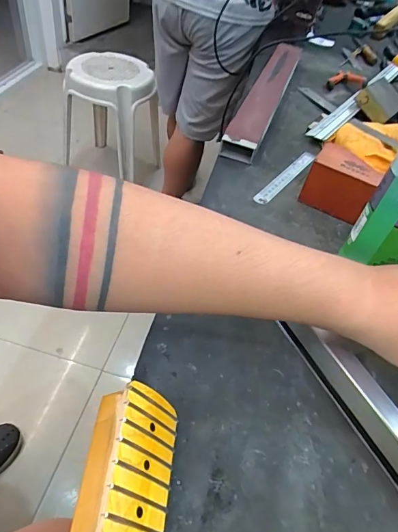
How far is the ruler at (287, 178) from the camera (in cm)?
55.6
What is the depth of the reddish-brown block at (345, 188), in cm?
49.9
